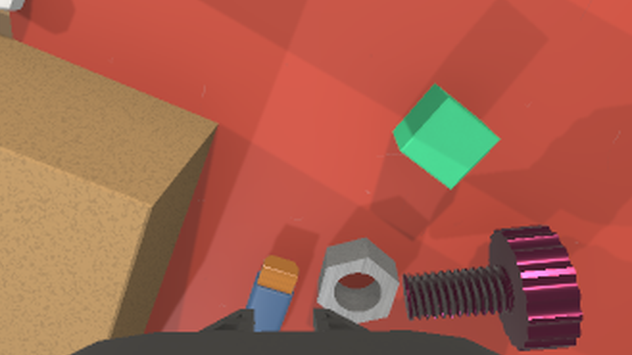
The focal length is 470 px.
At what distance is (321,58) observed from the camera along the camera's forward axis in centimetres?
18.3

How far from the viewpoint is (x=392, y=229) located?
0.212 meters

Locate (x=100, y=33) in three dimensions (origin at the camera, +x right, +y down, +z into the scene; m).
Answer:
(-0.086, -0.057, 0.182)

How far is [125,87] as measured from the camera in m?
0.187

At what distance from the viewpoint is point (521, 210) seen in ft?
0.675

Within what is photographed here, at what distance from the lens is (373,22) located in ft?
0.582

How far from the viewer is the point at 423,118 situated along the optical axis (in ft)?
0.562

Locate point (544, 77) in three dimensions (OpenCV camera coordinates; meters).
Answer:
(0.087, -0.038, 0.184)

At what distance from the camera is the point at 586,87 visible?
0.185 meters

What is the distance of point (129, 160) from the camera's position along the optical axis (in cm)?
13.8
